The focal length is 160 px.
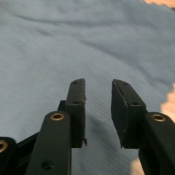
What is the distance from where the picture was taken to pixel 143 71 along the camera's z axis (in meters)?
0.153

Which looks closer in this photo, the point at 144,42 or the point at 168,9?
the point at 144,42

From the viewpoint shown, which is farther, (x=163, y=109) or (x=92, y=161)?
(x=163, y=109)

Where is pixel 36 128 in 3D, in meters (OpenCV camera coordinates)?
(-0.040, 0.032, 0.125)

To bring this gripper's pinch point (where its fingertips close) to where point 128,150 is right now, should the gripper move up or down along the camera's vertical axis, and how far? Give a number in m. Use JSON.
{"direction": "down", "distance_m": 0.040}

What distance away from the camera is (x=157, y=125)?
66 millimetres

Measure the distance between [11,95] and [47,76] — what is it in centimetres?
3.7

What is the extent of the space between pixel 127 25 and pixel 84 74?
0.289ft

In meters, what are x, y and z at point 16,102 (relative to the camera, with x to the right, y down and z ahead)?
(-0.062, 0.013, 0.137)

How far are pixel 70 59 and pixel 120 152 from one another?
0.098 meters

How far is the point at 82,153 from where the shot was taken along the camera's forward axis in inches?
4.54

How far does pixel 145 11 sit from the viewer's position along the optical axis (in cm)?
20.2

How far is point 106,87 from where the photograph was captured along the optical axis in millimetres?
144

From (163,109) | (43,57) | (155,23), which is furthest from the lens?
(155,23)

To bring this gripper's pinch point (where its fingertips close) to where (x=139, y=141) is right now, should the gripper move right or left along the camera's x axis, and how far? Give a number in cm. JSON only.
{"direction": "right", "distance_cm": 1.7}

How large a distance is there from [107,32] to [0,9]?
14.7cm

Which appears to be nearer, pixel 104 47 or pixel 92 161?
pixel 92 161

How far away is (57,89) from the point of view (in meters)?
0.143

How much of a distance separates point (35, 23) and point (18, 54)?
5.2 centimetres

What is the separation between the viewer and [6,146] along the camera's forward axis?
57mm

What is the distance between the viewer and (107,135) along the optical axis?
12.2 centimetres

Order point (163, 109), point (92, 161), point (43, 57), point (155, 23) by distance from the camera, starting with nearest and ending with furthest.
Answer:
point (92, 161)
point (163, 109)
point (43, 57)
point (155, 23)

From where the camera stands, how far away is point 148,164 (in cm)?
6.6

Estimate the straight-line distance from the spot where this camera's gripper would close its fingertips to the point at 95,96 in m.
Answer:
0.027

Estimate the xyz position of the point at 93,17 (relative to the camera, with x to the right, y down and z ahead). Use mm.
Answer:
(8, -86, 196)

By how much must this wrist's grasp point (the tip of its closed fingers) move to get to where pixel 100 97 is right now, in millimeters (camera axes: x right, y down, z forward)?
(4, 2, 27)

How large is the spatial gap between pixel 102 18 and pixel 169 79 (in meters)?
0.108
